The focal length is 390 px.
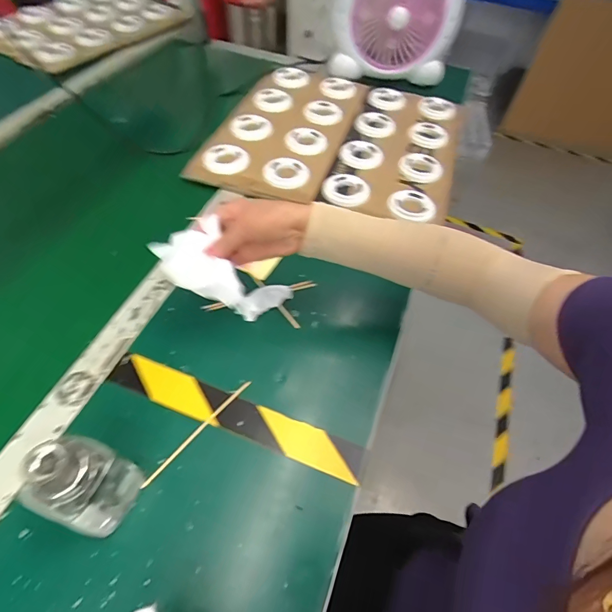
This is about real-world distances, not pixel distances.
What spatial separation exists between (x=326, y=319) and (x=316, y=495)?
0.209 metres

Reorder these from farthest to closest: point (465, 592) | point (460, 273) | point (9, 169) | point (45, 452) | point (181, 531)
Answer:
1. point (9, 169)
2. point (460, 273)
3. point (181, 531)
4. point (465, 592)
5. point (45, 452)

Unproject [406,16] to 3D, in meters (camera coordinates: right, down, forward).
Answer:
(0.225, -0.648, 0.862)

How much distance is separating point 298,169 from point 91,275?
0.587 metres

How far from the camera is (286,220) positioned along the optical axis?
1.282 feet

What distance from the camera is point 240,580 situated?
0.337 metres

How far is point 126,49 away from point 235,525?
48.24 inches

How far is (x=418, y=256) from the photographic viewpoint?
16.23 inches

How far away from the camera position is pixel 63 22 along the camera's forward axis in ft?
3.456

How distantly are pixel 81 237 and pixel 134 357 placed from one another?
585 mm

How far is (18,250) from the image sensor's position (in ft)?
2.802

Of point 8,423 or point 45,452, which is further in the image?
point 8,423

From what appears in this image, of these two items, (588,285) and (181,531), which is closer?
(588,285)

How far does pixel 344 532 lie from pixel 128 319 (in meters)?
0.347

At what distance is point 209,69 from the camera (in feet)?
4.236

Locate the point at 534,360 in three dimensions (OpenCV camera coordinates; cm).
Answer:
(20.3, 4.8, 34.2)

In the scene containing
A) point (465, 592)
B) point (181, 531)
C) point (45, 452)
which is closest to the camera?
point (45, 452)

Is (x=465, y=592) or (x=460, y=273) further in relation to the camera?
(x=460, y=273)

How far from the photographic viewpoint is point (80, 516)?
11.67 inches

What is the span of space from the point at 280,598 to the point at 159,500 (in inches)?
5.45

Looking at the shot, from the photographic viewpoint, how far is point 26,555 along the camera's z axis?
33.5 cm

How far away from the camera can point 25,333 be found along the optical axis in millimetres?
893

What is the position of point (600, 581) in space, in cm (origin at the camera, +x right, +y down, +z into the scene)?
(13.8, 12.9, 18.0)
